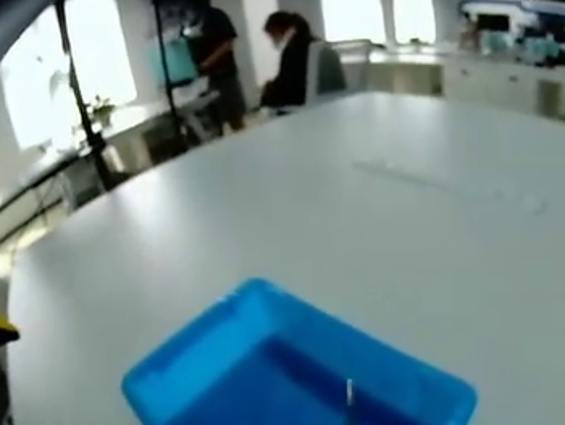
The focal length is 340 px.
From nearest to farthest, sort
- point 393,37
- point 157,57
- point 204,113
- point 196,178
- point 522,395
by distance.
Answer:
1. point 522,395
2. point 196,178
3. point 157,57
4. point 204,113
5. point 393,37

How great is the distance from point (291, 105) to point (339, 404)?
1720mm

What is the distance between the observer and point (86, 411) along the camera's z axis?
21.9cm

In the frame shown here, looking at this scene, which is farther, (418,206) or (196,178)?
(196,178)

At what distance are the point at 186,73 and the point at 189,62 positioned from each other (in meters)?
0.07

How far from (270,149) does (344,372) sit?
56.1 cm

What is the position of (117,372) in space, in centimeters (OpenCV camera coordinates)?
(-15.2, 13.1, 25.3)

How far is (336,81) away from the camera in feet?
5.56

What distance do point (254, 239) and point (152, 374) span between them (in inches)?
8.81

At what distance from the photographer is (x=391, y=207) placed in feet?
1.32

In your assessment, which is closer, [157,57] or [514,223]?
[514,223]

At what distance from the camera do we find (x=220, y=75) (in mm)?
2428

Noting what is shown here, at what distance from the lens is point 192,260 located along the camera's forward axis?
0.39m

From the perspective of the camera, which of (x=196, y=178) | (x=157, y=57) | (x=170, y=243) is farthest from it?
(x=157, y=57)

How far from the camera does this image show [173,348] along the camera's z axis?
0.20m

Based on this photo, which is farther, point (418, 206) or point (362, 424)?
point (418, 206)

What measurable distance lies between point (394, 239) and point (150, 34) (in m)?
2.06

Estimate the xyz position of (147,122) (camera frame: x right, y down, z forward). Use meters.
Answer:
(-0.858, -0.582, 2.001)

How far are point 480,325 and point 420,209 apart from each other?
191mm

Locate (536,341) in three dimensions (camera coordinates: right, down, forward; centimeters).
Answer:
(18.4, 9.1, 18.7)

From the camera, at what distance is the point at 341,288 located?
0.959 feet

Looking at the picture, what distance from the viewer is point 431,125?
0.70 meters

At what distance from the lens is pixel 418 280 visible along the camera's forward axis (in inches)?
10.97
